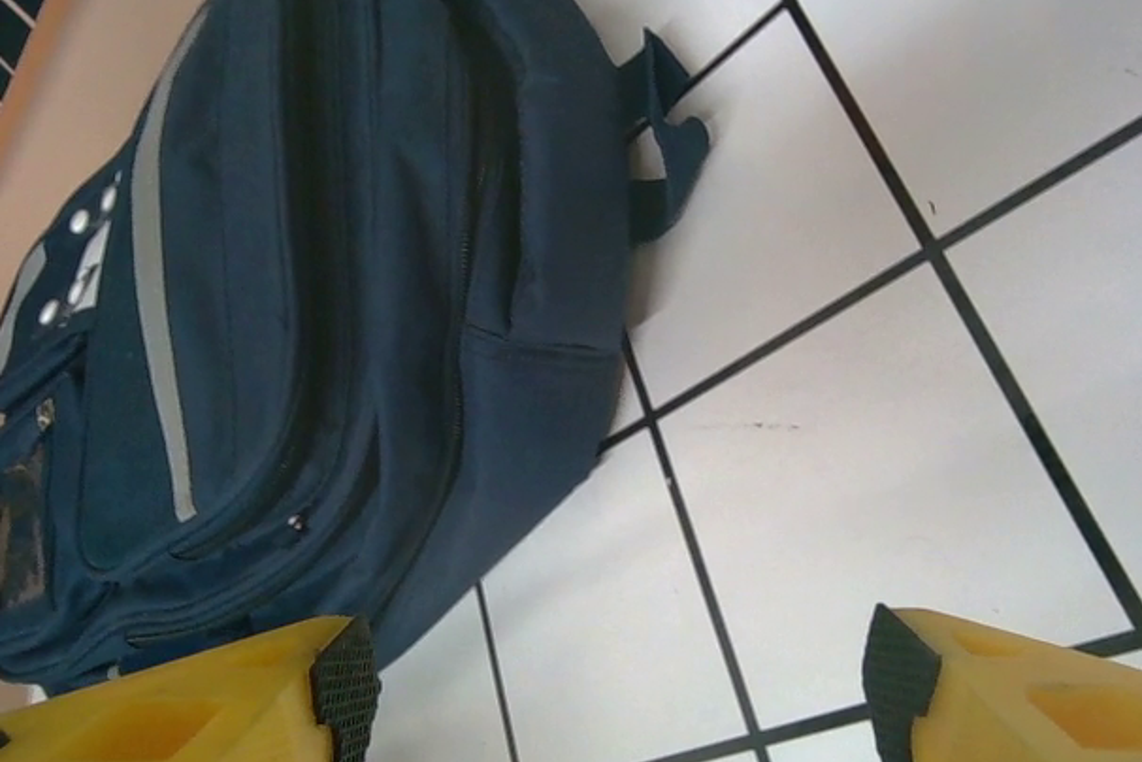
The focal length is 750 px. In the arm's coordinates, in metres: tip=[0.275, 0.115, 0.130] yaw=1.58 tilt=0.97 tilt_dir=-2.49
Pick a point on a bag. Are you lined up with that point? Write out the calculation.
Bag: pixel (311, 336)
Going straight down, the gripper lands at: (946, 609)
Gap right in the image ≈ -0.155 m
Gap up in the image ≈ 0.085 m
Image right, in the arm's axes = (cos(yaw), sin(yaw)) = (cos(1.58), sin(1.58)) = (-0.009, 1.000)
Image up, in the arm's axes = (-sin(yaw), cos(yaw)) = (-1.000, -0.009)
Move = gap right × image right + gap up × image up = -0.155 × (-0.009, 1.000) + 0.085 × (-1.000, -0.009) = (-0.084, -0.156) m
Target = tip + move = (0.275, 0.115) + (-0.084, -0.156) = (0.191, -0.041) m
Distance to move = √((-0.084)² + (-0.156)²) = 0.177 m
Lined up (within 0.02 m)? 0.177 ≥ 0.02, so no
